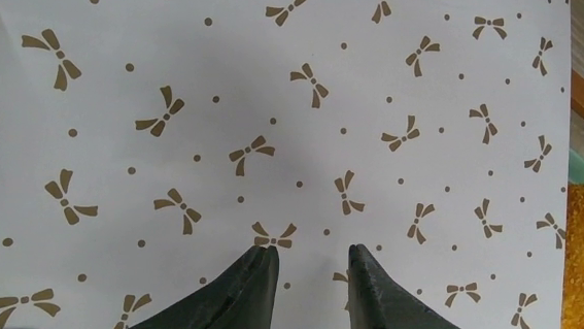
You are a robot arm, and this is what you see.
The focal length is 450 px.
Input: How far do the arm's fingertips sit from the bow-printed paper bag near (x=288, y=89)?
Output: I'd put it at 63 millimeters.
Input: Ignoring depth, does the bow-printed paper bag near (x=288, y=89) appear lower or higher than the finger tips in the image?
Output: The bow-printed paper bag near (x=288, y=89) is higher in the image.
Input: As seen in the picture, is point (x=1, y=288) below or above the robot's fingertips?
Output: In the picture, point (x=1, y=288) is below the robot's fingertips.
